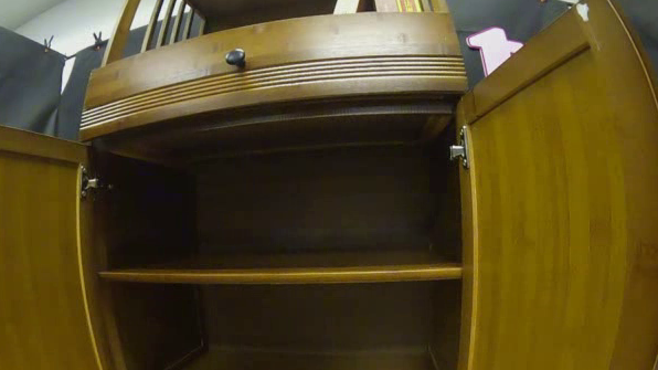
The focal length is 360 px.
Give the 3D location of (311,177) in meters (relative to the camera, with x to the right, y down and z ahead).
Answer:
(-0.039, -0.021, 0.805)

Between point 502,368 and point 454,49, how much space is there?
42.8 centimetres

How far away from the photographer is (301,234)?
79.0 centimetres

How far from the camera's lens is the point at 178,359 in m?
0.63

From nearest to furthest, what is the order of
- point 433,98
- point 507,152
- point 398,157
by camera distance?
point 507,152 < point 433,98 < point 398,157

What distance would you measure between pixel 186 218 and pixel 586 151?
2.547ft

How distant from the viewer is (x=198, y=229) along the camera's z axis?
81.8cm

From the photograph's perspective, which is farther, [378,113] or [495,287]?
[378,113]

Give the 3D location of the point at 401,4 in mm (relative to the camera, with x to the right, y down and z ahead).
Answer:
(138, -409, 602)

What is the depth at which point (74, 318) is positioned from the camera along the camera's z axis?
397 millimetres

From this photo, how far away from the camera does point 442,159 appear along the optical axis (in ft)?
1.84

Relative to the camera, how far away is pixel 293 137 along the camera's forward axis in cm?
59.0

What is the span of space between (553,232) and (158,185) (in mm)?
684

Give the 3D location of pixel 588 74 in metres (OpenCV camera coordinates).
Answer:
(0.152, -0.084, 0.160)

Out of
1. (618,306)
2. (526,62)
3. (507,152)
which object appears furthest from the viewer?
(507,152)

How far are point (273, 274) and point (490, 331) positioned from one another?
0.27 m

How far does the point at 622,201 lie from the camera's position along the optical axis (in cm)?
13.8

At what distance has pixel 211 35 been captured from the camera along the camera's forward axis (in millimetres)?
475

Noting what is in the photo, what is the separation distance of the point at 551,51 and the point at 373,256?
0.44 meters

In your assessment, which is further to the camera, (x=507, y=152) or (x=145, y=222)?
(x=145, y=222)

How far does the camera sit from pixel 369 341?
28.53 inches

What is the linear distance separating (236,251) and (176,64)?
51.5 cm

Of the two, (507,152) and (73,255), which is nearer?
(507,152)
